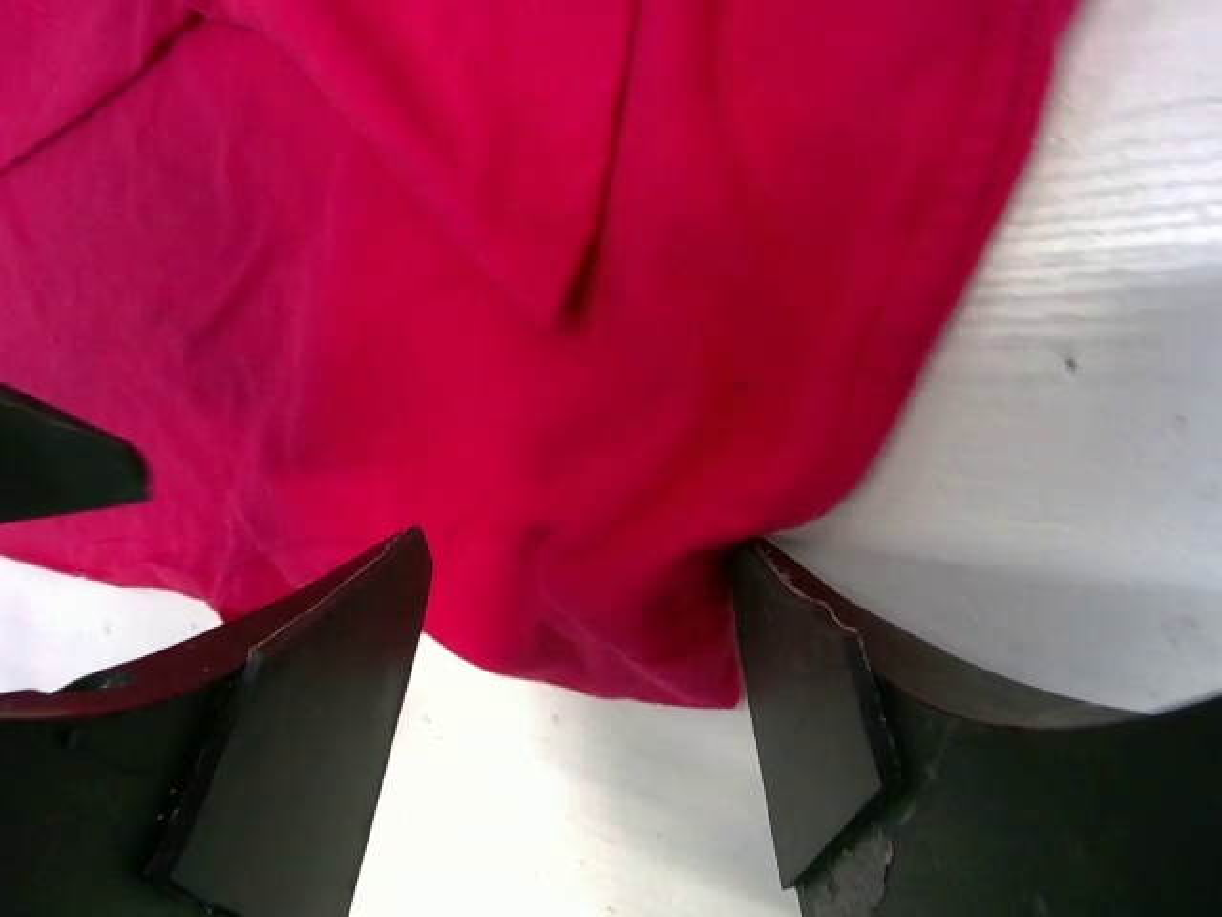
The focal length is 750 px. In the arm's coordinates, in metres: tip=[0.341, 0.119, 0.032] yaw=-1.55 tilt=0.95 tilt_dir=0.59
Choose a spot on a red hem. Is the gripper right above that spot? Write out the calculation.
Red hem: at (573, 631)
Going straight down, the gripper lands at: (604, 545)
Error right in the image ~ -0.007 m
Error up in the image ~ -0.020 m
Image right, in the arm's axes = (cos(yaw), sin(yaw)) = (cos(-1.55), sin(-1.55)) = (0.021, -1.000)
Image up, in the arm's axes = (-sin(yaw), cos(yaw)) = (1.000, 0.021)
Move = error right * image right + error up * image up = -0.007 * (0.021, -1.000) + (-0.020) * (1.000, 0.021) = (-0.020, 0.007) m
Target = tip + move = (0.341, 0.119) + (-0.020, 0.007) = (0.321, 0.126) m
Distance to move = sqrt((-0.020)**2 + 0.007**2) = 0.021 m
Lined up (within 0.02 m)? 0.021 >= 0.02, so no
